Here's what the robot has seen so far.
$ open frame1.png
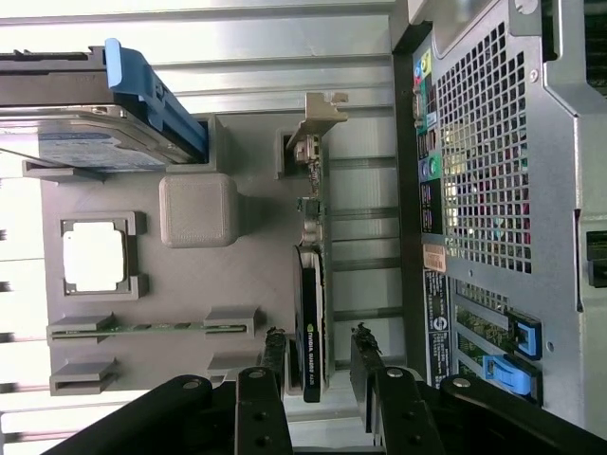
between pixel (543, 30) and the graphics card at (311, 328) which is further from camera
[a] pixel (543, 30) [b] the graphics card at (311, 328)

[b]

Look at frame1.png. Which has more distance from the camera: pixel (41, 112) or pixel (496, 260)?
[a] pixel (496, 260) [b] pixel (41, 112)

[a]

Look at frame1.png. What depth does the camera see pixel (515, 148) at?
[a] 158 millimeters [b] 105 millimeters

[a]

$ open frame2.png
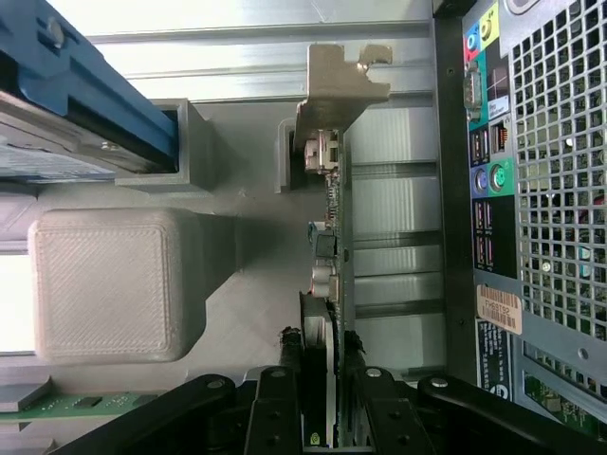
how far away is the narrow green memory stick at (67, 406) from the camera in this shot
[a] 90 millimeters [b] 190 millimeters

[b]

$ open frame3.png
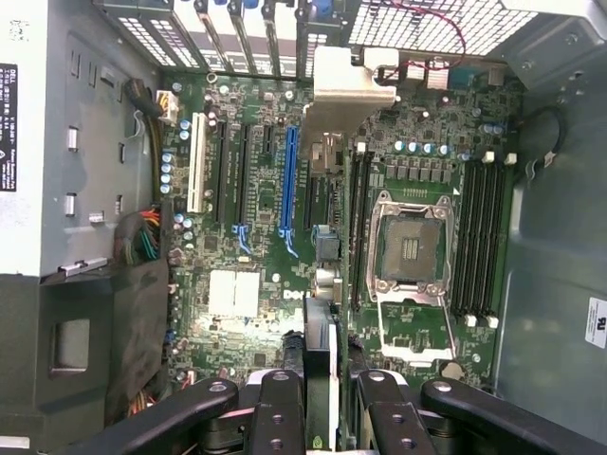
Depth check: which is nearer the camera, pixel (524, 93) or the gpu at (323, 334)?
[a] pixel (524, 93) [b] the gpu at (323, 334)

[b]

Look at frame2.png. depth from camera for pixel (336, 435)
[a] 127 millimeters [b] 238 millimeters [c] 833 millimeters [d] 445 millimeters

[a]

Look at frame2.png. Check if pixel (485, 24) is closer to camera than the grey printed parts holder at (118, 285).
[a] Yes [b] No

[b]

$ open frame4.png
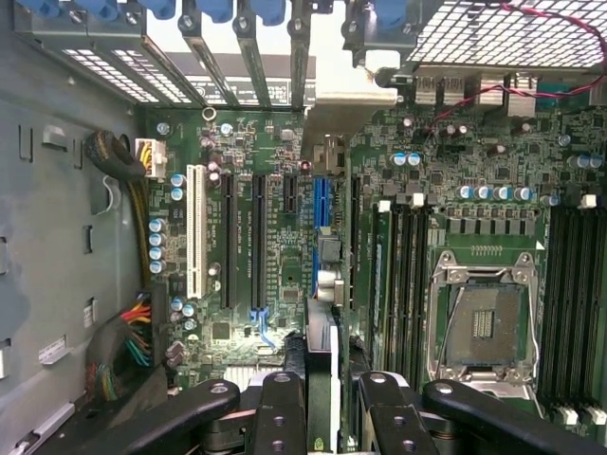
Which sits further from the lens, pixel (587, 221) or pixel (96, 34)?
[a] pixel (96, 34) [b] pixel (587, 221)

[b]

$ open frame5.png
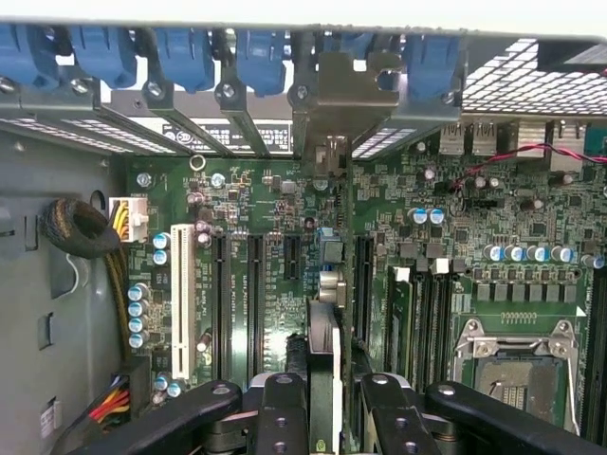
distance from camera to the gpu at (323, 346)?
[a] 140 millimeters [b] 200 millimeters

[a]

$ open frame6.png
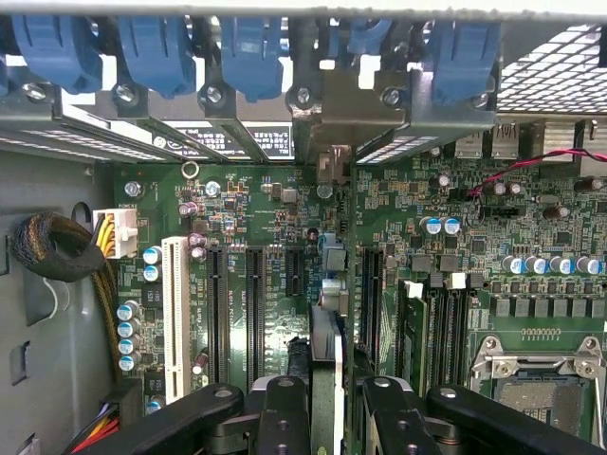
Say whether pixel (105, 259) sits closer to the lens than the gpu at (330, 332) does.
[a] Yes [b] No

[b]

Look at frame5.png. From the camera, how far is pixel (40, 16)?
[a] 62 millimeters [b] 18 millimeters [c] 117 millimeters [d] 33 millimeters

[a]

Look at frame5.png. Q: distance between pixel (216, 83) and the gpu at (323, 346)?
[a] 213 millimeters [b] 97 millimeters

[b]

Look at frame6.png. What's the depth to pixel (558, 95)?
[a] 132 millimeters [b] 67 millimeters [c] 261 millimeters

[a]

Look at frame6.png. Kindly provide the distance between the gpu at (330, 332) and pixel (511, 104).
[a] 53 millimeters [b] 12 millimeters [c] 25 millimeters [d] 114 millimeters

[d]

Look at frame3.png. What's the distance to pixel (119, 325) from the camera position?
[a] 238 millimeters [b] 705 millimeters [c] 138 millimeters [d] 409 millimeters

[a]

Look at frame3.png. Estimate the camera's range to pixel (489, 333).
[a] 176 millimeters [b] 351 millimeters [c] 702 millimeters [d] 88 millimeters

[b]

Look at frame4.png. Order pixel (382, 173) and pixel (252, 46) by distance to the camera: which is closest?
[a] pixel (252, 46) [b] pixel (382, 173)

[a]

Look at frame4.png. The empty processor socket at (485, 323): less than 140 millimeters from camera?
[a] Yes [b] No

[b]

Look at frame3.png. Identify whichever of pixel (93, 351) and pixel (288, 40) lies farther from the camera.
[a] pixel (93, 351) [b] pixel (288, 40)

[b]

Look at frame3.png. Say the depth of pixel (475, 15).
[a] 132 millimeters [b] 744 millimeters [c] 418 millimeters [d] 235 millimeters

[d]

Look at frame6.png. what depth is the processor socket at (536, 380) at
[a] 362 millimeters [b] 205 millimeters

[b]

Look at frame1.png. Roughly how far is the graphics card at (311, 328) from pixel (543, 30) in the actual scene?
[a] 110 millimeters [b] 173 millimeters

[b]

